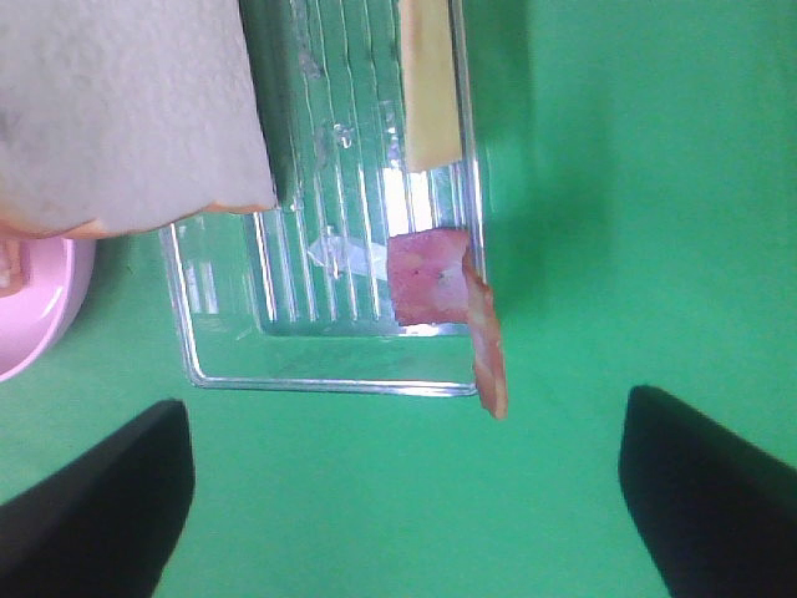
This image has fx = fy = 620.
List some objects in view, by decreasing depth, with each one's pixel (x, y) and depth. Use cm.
pink bowl: [57, 270], 34.3 cm
clear plastic tray: [295, 295], 30.4 cm

